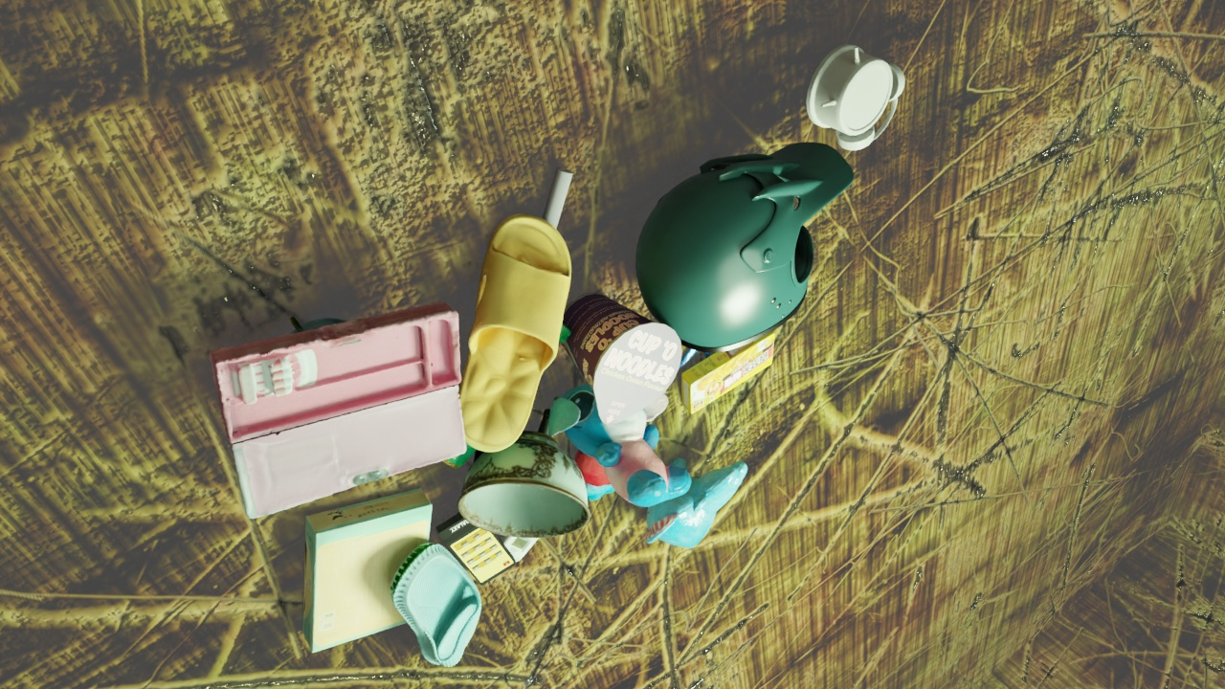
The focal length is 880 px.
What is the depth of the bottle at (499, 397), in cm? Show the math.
Opposite edges: (520, 331), (455, 467)
Actual size ≈ 17.6 cm
Size in the image = √((520 − 455)² + (467 − 331)²) = 151 px
Depth = focal length × actual size / size in the image = 880 × 17.6 / 151 = 102.6 cm
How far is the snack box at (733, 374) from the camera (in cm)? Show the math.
Opposite edges: (681, 395), (777, 333)
Actual size ≈ 16.5 cm
Size in the image = √((777 − 681)² + (395 − 333)²) = 114 px
Depth = focal length × actual size / size in the image = 880 × 16.5 / 114 = 127.4 cm
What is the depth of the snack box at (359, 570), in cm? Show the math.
Opposite edges: (421, 490), (313, 651)
Actual size ≈ 23.7 cm
Size in the image = √((421 − 313)² + (651 − 490)²) = 194 px
Depth = focal length × actual size / size in the image = 880 × 23.7 / 194 = 107.5 cm
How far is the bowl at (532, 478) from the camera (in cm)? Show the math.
Opposite edges: (458, 505), (589, 505)
Actual size ≈ 16.0 cm
Size in the image = 589 − 458 = 131 px
Depth = focal length × actual size / size in the image = 880 × 16.0 / 131 = 107.5 cm
